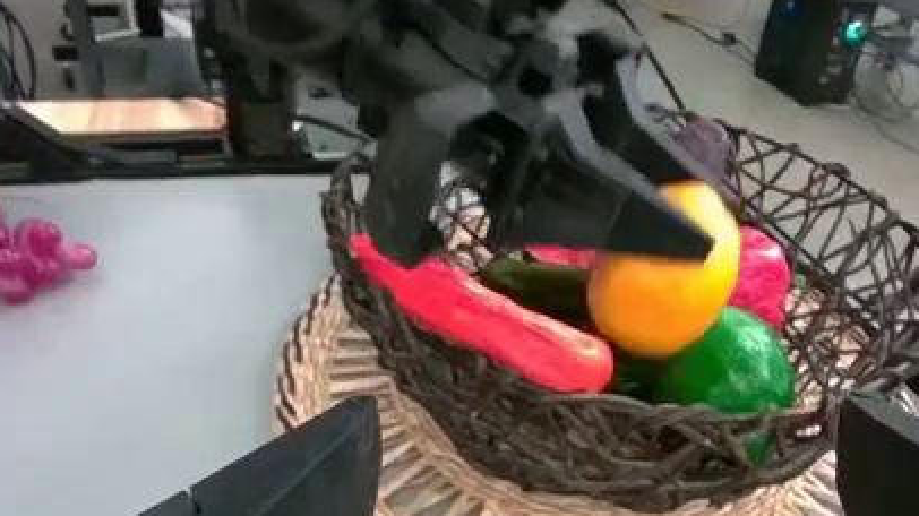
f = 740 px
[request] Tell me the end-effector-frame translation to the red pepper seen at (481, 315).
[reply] 0.04 m left, then 0.06 m down, then 0.21 m forward.
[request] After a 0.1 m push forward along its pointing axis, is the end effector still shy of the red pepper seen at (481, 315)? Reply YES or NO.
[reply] YES.
